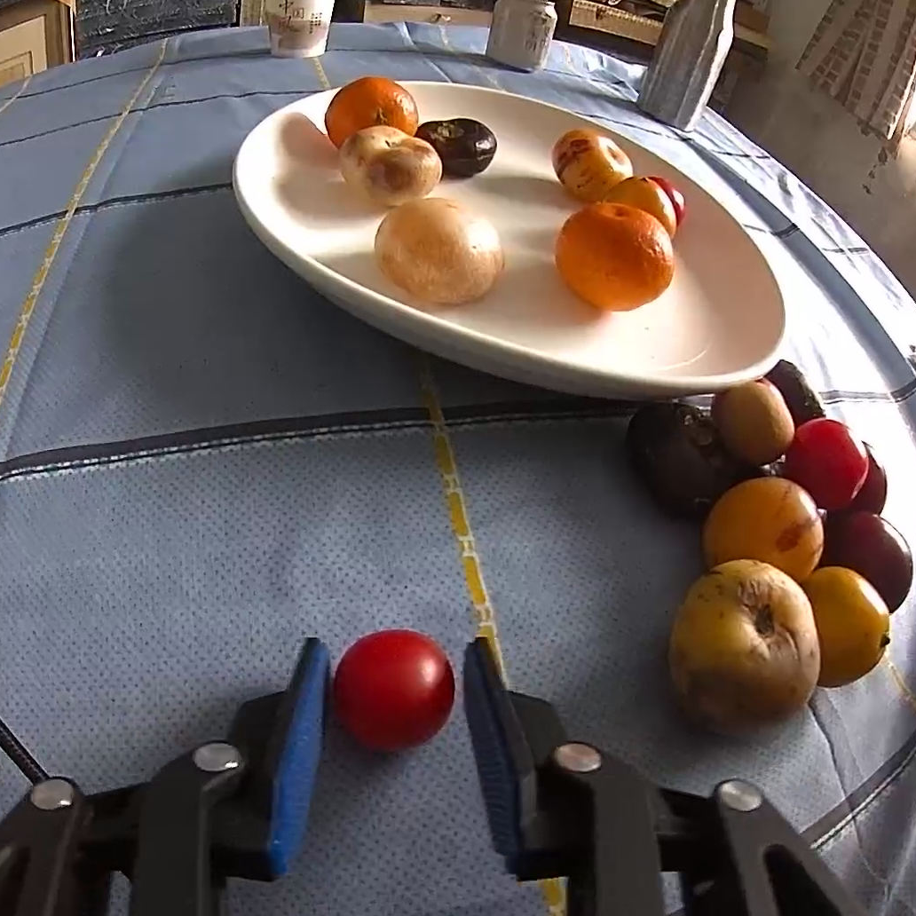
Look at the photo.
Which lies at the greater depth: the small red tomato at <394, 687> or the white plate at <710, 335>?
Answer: Probably the white plate.
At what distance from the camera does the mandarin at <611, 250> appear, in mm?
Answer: Approximately 170 millimetres.
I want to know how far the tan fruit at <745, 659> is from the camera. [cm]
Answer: Depth: 10.9 centimetres.
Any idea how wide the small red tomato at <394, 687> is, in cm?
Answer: The small red tomato at <394, 687>: about 2.6 centimetres.
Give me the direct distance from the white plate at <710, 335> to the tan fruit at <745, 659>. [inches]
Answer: About 6.2 inches.
